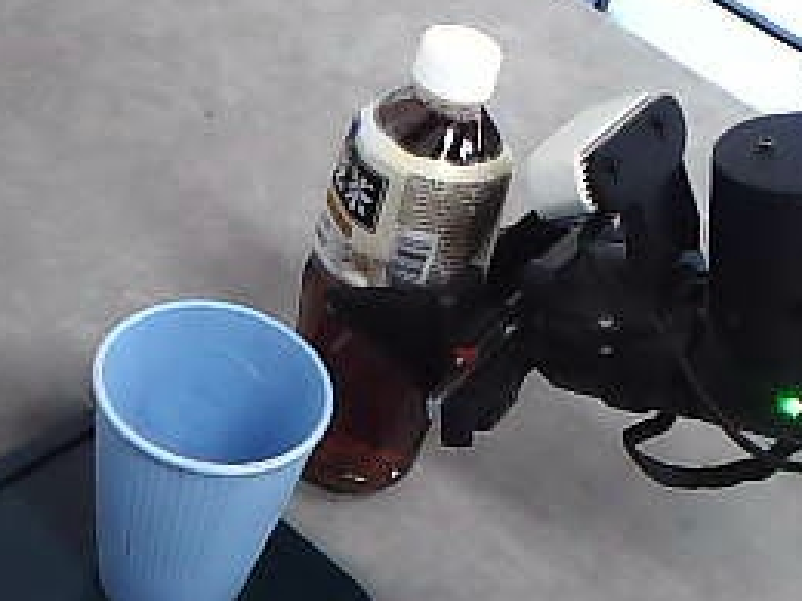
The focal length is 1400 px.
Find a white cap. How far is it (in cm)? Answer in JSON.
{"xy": [458, 63], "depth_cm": 51.0}
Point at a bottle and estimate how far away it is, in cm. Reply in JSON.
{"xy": [421, 171], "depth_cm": 51.7}
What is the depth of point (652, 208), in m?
0.51
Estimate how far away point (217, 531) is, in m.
0.50
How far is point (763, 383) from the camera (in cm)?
50.9
